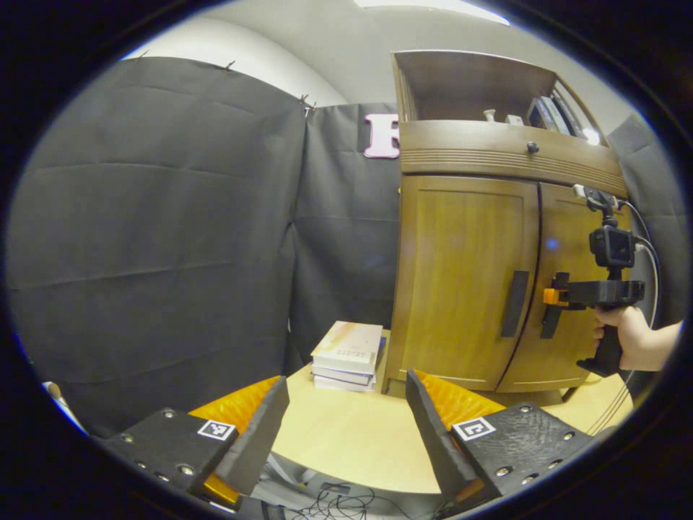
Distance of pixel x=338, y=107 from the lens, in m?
about 1.251 m
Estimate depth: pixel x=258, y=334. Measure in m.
about 1.125 m
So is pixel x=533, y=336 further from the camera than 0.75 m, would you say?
no
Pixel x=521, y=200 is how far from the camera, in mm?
about 351 mm
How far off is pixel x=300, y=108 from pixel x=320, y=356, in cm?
about 169.6 cm
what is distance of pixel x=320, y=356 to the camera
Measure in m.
about 0.663 m
